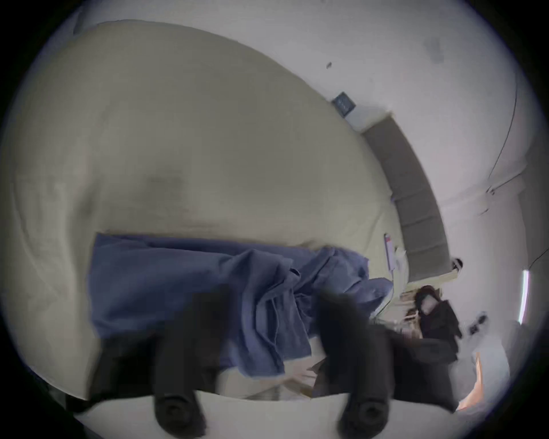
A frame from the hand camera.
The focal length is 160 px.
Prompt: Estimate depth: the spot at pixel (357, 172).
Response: Approx. 60.7 centimetres.

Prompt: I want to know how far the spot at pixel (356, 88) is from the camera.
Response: Approx. 74.9 centimetres.

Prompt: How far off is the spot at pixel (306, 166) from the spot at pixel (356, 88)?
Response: Approx. 97.2 centimetres.

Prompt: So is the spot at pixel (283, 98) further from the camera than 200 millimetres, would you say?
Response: Yes.

